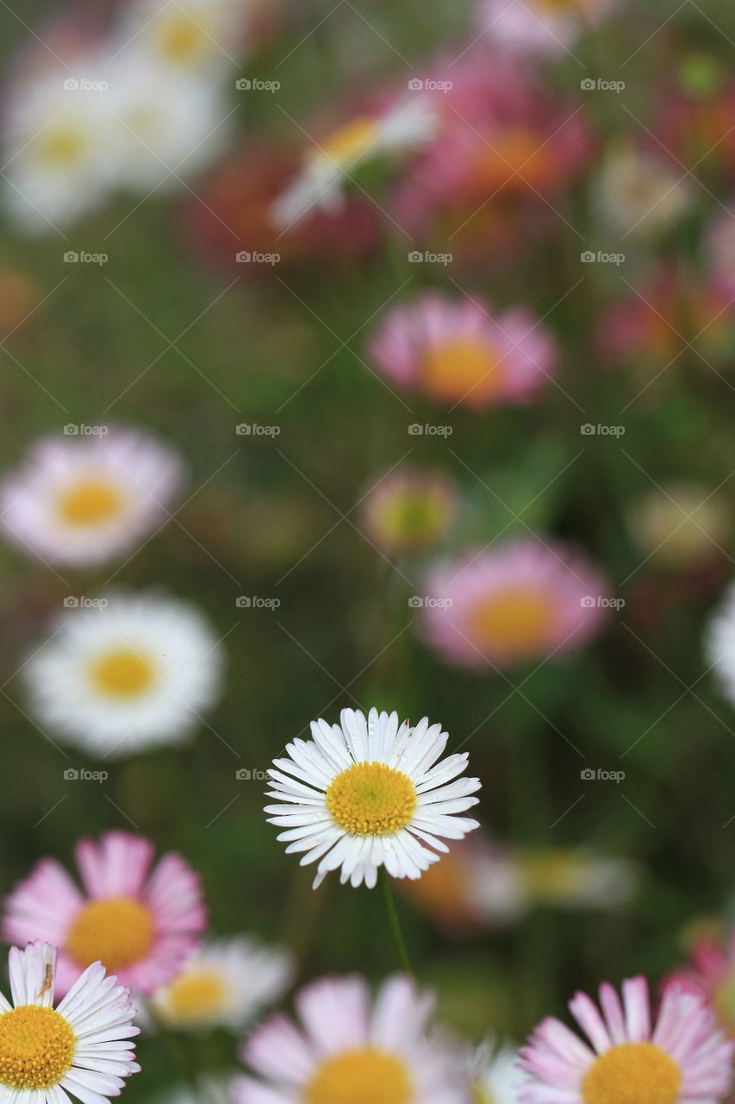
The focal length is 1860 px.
the white daisy located at column 370, row 797 how wide
No need to be exact.
Answer: 18 mm
